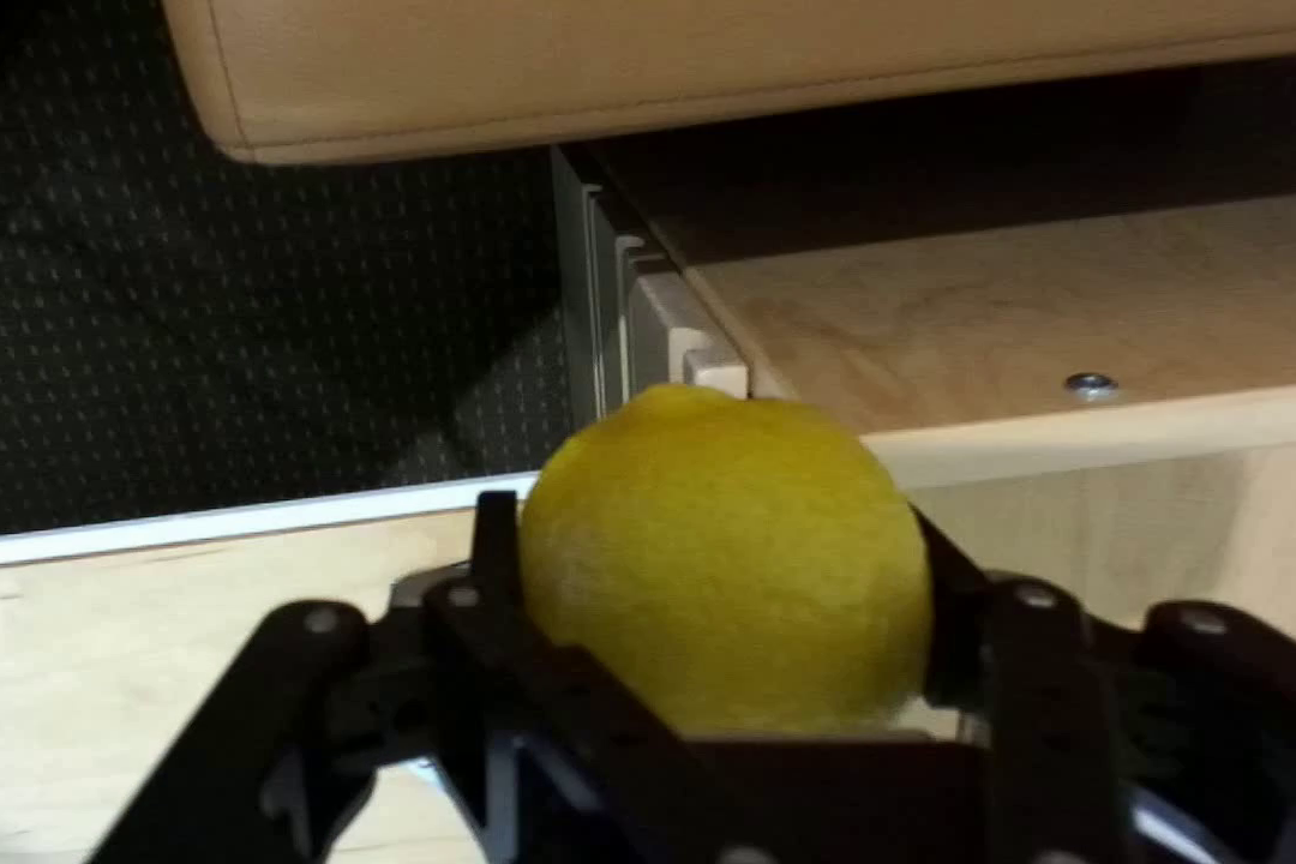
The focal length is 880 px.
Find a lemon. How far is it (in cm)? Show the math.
Location: (725, 552)
Endpoints: (523, 562), (924, 556)
Size in the image = √((924 − 523)² + (562 − 556)²) = 401 px
Physical size ≈ 6.1 cm
Depth = focal length × physical size / size in the image = 880 × 6.1 / 401 = 13.4 cm
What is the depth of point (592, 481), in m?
0.140
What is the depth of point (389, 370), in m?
1.037
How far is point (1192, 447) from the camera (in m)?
0.251
